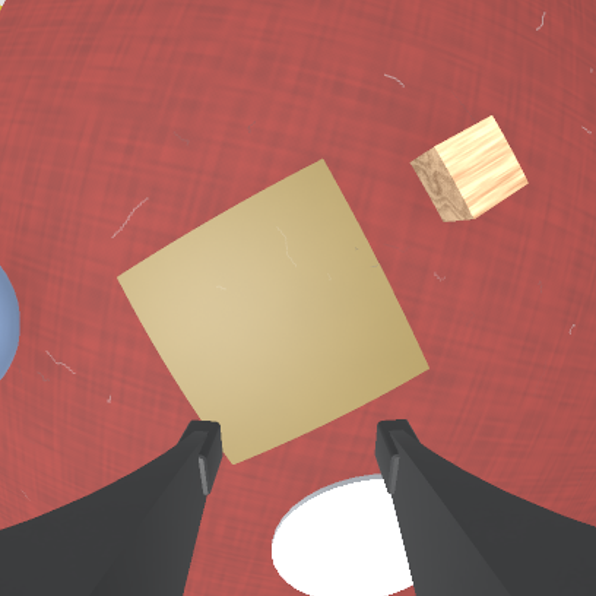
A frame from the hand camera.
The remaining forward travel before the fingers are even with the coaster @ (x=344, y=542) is 6 centimetres.
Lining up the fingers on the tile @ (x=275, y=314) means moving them 1 centimetre to the left and 2 centimetres up.
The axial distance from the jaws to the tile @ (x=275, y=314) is 6 centimetres.
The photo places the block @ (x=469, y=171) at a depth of 11 centimetres.
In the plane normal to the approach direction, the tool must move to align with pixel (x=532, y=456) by 12 centimetres to the right and 6 centimetres down.
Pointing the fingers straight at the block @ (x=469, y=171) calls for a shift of 6 centimetres to the right and 7 centimetres up.
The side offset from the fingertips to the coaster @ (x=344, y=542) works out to 2 centimetres to the right.
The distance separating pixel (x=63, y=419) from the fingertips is 13 centimetres.
